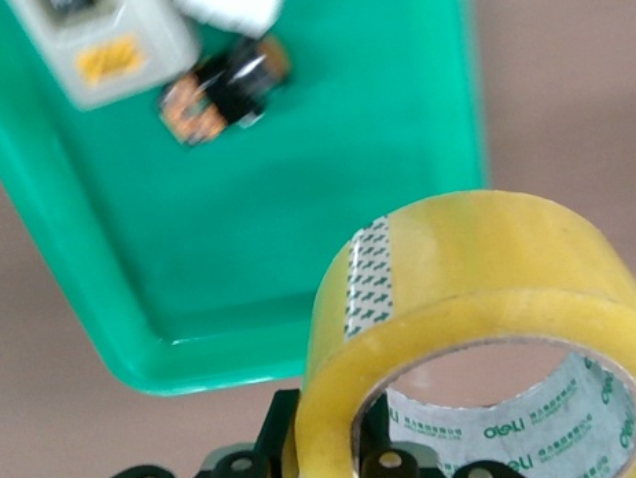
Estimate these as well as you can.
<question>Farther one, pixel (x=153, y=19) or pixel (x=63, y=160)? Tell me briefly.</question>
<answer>The more distant is pixel (x=63, y=160).</answer>
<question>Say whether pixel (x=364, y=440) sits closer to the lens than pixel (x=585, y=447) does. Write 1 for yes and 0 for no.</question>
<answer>1</answer>
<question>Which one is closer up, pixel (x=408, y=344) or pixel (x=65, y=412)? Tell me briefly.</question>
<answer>Pretty sure it's pixel (x=408, y=344).</answer>
